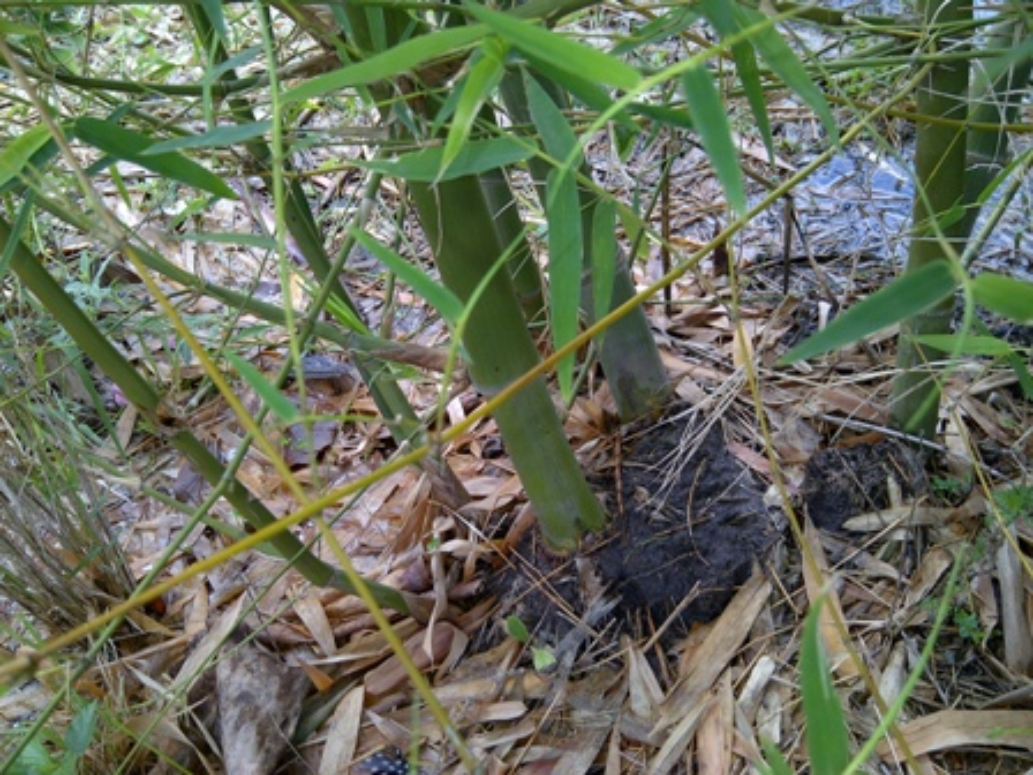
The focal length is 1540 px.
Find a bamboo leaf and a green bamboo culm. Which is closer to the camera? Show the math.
Bamboo leaf: at (563, 268), depth ~ 84.9 cm
Green bamboo culm: at (508, 358), depth ~ 110.0 cm
Compare the depths: 84.9 < 110.0
Answer: bamboo leaf
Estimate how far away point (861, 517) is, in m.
1.25
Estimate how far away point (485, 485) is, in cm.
139.8
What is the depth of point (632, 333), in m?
1.30
